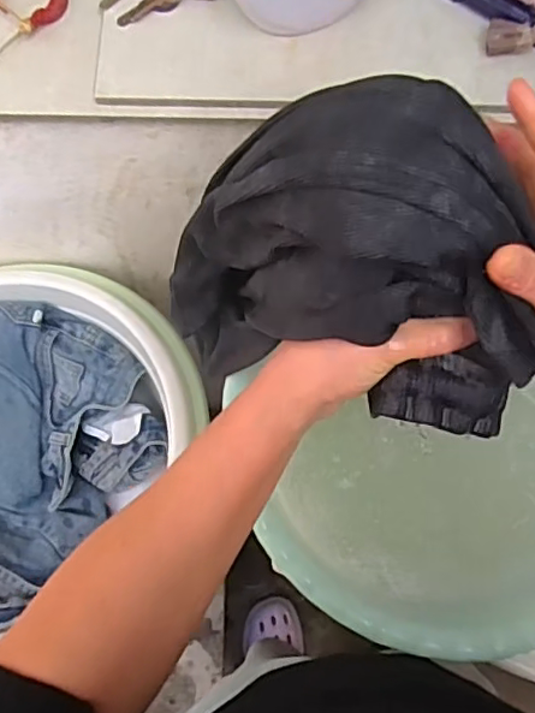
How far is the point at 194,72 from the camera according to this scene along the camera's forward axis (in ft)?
1.721

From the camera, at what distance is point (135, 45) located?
0.530m

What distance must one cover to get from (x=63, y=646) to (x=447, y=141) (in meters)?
0.288

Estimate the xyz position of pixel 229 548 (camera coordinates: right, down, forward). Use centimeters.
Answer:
(-2.0, 10.1, 35.3)

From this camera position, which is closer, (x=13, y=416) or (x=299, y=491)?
(x=299, y=491)

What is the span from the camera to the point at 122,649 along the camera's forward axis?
319mm

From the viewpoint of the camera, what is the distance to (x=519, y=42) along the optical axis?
51.3 centimetres

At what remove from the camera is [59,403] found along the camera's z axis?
0.797m

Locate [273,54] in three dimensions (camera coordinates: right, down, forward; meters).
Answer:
(0.005, -0.240, 0.524)

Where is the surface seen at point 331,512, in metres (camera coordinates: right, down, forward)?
(0.054, 0.132, 0.570)

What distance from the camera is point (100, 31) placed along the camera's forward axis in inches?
20.99

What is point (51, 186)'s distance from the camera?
631mm

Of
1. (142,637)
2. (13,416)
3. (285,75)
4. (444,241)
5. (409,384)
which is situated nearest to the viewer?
(444,241)

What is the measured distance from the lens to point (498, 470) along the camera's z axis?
0.587m

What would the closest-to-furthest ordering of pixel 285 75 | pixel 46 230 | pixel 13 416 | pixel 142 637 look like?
pixel 142 637 → pixel 285 75 → pixel 46 230 → pixel 13 416

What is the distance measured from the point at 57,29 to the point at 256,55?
165 millimetres

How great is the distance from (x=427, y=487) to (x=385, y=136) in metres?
0.369

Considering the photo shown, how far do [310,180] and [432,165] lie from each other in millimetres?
55

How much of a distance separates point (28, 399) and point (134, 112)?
401mm

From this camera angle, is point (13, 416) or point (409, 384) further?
point (13, 416)

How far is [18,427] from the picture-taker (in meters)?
0.790

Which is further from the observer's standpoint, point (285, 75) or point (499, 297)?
point (285, 75)
